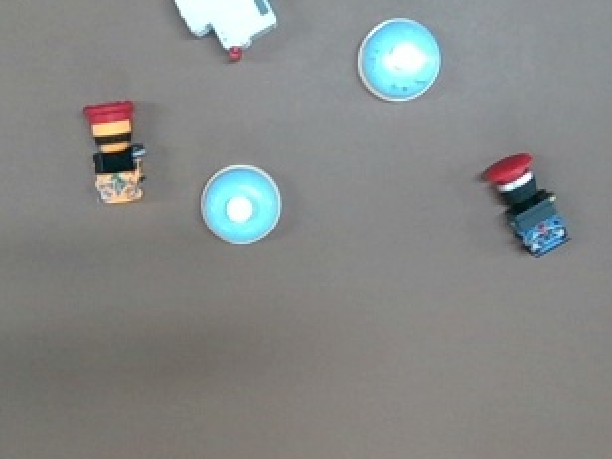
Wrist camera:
1. What depth would a depth sensor at the camera report for the point at (461, 203) (millimetres)? Number only.
630
2. How far is it from the point at (376, 283) over to the point at (461, 203) (millimetres)? Number only.
96
3. how far is the point at (134, 217) from the point at (527, 98) in real life
Give it in millimetres. Number only.
333
